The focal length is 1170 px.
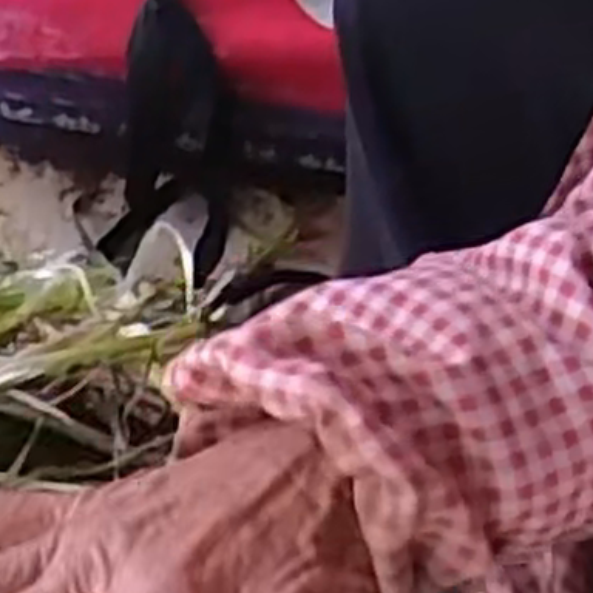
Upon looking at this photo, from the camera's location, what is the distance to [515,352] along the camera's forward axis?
1.064 feet

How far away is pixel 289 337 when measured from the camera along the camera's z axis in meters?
0.32

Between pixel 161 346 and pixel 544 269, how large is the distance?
17.7cm

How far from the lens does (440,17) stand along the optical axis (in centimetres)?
45.6

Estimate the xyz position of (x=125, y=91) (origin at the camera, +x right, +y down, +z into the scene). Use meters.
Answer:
(-0.112, -0.135, 0.762)

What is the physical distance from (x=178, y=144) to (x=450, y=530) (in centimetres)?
52.6

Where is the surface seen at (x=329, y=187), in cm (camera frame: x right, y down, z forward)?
(2.4, -8.1, 86.7)

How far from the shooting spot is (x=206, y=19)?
730mm

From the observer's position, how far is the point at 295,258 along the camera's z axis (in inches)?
33.06

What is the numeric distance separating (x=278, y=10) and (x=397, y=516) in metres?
0.52

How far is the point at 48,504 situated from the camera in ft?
1.09

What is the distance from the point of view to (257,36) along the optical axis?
2.411ft

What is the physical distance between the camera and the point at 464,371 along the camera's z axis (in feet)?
1.02

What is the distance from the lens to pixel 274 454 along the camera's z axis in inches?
12.48

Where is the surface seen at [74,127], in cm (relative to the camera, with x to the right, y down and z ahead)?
(-15.1, -11.5, 79.1)
